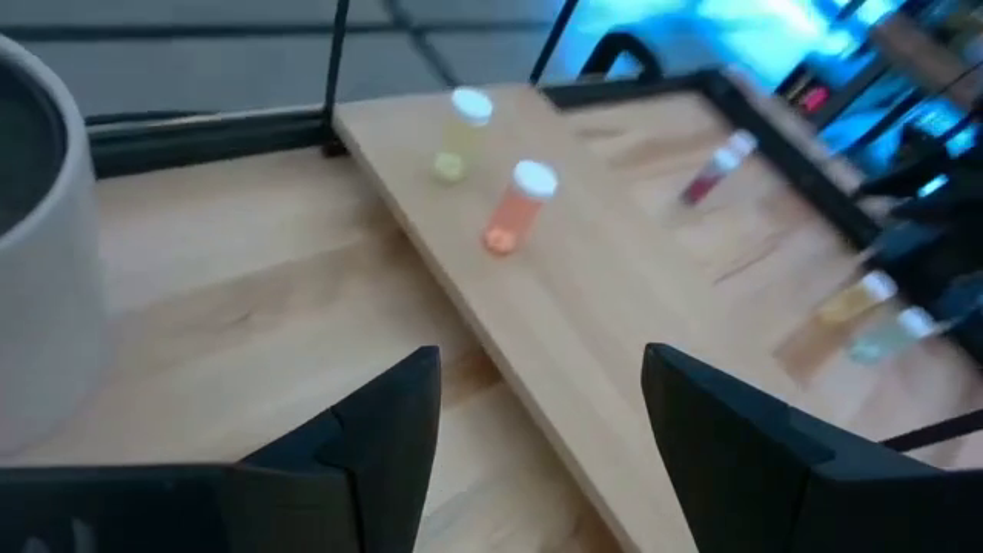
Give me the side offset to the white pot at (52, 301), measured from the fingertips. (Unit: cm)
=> Left: 17.0cm.
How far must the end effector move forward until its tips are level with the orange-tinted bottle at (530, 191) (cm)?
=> ~18.8cm.
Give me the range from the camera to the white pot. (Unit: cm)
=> ~17.7cm.
